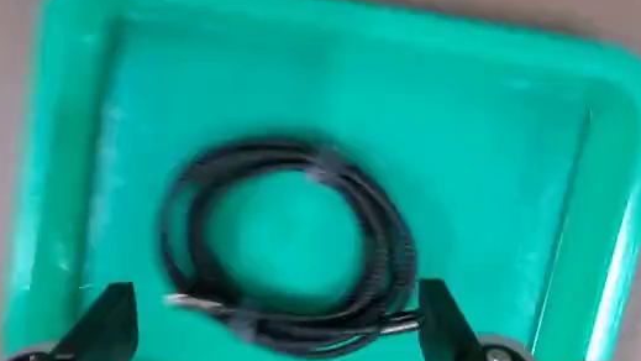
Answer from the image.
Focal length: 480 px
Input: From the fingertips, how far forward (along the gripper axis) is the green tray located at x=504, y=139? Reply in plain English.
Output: Around 4.7 inches forward.
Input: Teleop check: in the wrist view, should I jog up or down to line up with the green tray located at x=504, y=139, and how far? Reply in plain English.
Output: That's 1.1 inches up, gripper frame.
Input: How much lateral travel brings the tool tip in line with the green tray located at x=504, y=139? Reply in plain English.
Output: Should be 4.7 inches right.
